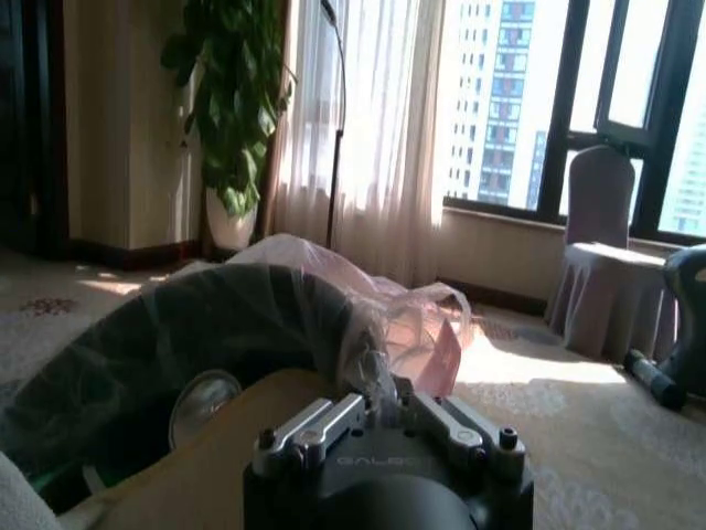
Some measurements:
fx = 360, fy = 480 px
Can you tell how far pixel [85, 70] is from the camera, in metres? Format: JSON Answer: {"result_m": 2.084}
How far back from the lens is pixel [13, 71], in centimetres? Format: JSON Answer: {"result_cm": 202.6}
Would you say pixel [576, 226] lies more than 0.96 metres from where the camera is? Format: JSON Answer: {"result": true}
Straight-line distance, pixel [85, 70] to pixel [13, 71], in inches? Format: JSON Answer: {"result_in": 14.2}
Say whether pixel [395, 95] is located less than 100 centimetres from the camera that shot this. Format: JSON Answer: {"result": false}
